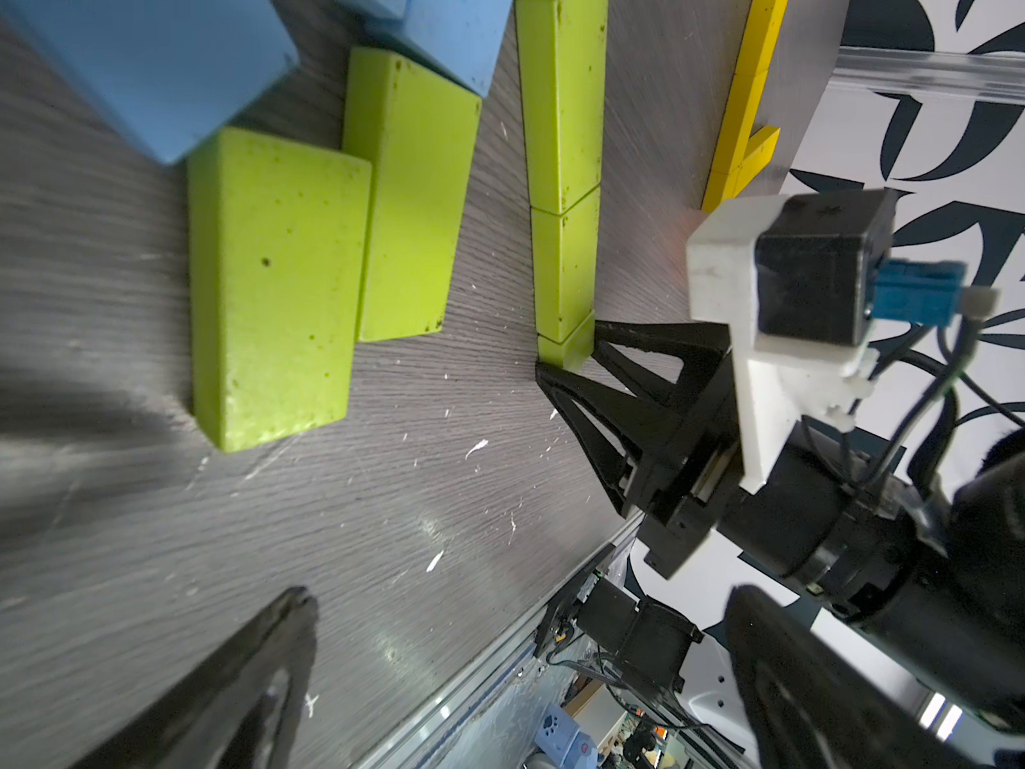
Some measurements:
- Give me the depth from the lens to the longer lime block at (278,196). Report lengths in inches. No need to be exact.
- 3 in
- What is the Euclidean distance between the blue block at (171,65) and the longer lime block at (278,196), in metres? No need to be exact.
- 0.02 m
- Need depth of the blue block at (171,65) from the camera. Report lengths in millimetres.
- 63 mm
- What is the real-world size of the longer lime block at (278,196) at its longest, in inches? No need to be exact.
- 2 in
